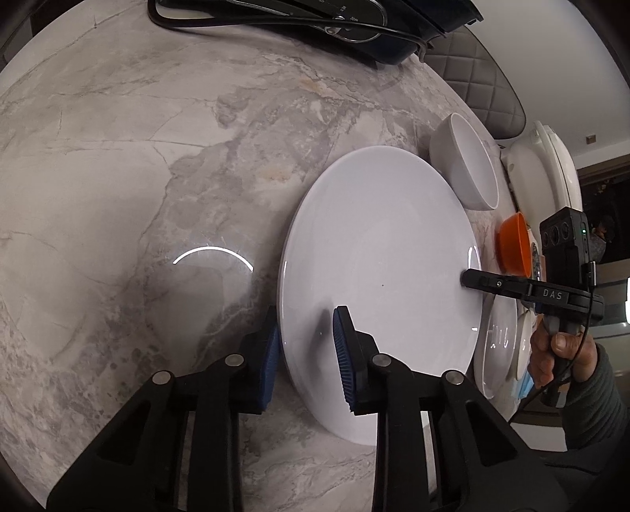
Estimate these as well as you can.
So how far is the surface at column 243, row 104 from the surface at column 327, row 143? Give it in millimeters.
66 mm.
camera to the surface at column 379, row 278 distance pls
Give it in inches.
6.1 in.
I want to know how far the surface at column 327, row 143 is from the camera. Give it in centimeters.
16.4 cm.
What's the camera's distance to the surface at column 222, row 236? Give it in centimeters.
12.1 cm.
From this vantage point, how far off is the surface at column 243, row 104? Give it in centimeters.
13.6 cm.
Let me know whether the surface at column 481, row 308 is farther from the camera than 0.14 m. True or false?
True.
